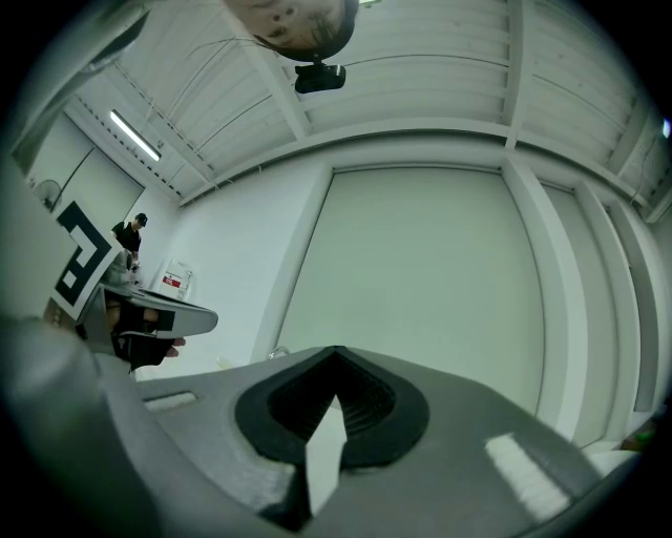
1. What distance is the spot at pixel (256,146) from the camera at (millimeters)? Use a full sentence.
In camera coordinates, the spot at pixel (256,146) has a depth of 1383 millimeters.
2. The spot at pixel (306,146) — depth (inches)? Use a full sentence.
The range from the camera to the spot at pixel (306,146) is 49.1 inches.
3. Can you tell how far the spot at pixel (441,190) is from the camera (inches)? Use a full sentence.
Measured from the camera, the spot at pixel (441,190) is 39.1 inches away.
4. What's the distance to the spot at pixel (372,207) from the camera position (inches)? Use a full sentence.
Relative to the camera, the spot at pixel (372,207) sits at a depth of 43.5 inches.
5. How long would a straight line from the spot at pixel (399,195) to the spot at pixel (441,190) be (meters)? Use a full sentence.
The distance of the spot at pixel (399,195) from the spot at pixel (441,190) is about 0.330 meters.
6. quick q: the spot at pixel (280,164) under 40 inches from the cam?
nope
